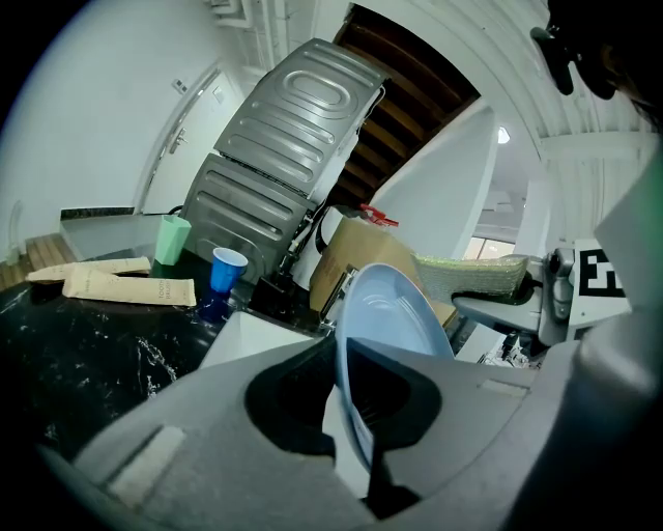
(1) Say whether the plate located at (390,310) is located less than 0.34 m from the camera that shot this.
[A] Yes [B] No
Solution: A
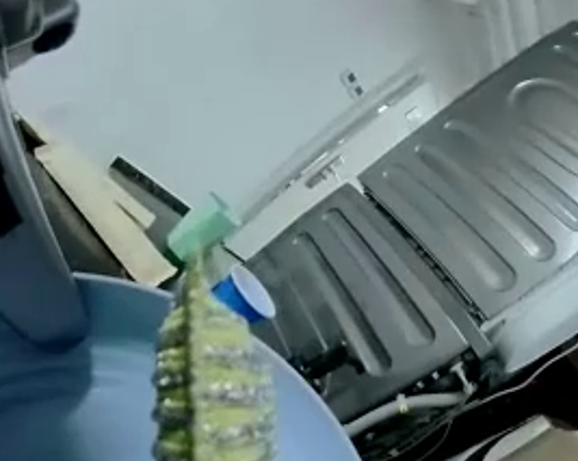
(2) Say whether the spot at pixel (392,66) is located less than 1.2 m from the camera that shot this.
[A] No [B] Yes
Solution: A
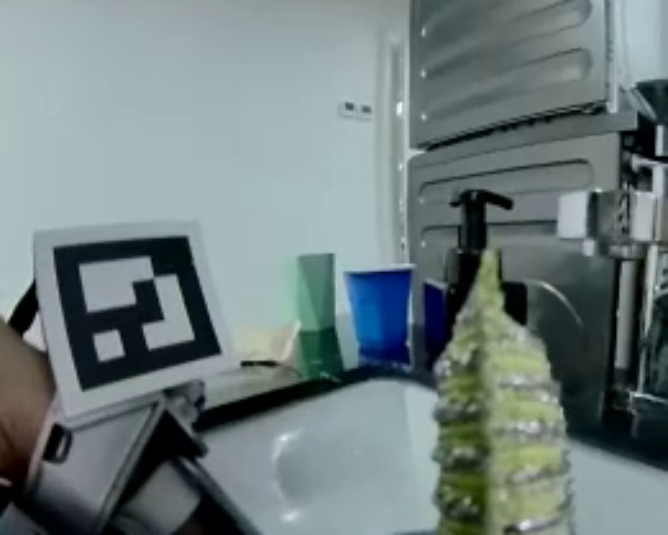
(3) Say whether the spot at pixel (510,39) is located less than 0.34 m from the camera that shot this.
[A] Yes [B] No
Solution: B
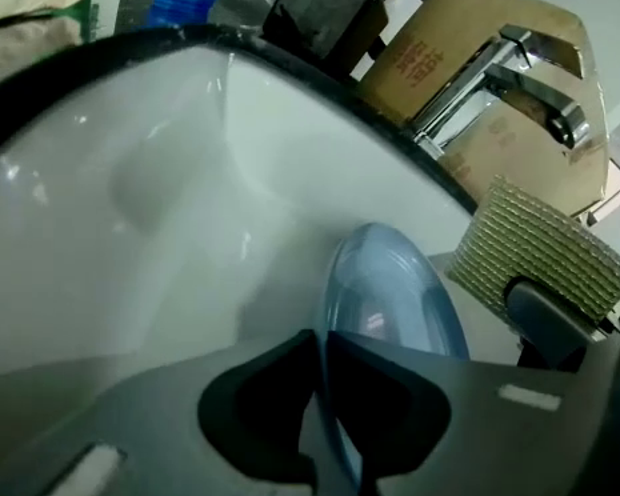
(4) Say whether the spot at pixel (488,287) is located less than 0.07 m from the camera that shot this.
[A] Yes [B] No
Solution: B
